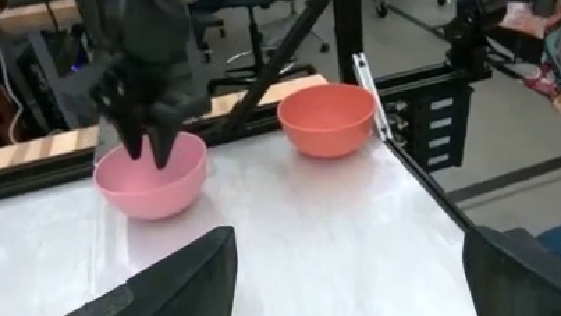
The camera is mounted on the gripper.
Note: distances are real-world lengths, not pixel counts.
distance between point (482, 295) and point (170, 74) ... 42.5 centimetres.
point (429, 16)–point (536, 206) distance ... 261.8 centimetres.
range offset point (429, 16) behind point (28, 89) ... 196.9 centimetres.
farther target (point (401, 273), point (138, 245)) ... Point (138, 245).
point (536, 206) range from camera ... 217.9 centimetres.
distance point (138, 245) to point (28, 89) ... 201.7 centimetres.
